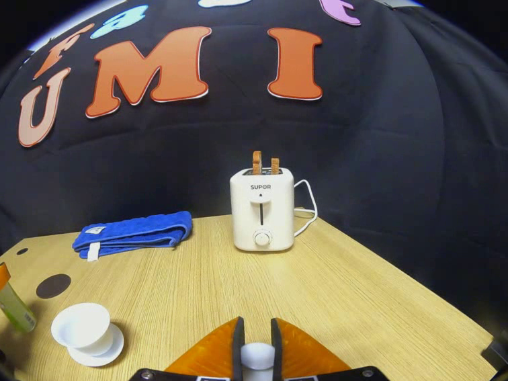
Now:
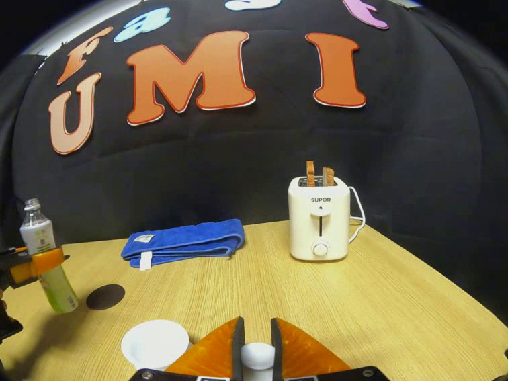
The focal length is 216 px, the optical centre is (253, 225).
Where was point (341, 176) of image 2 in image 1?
[294, 168]
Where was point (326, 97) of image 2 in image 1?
[280, 90]
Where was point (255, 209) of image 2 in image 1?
[206, 202]
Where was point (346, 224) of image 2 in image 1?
[289, 213]
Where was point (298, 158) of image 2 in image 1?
[248, 150]
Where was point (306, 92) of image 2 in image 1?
[261, 85]
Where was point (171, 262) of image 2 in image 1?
[117, 253]
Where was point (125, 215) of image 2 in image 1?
[80, 207]
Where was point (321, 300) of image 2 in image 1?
[258, 291]
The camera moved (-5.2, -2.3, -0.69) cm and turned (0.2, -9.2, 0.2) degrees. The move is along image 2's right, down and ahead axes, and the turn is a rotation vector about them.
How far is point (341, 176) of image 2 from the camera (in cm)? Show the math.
Match in image 1: (294, 168)
Lens distortion: too large to triangulate
Depth by eye ~ 65.4 cm
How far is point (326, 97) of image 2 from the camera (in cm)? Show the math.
Match in image 1: (280, 90)
Lens distortion: too large to triangulate
Depth by eye ~ 52.0 cm
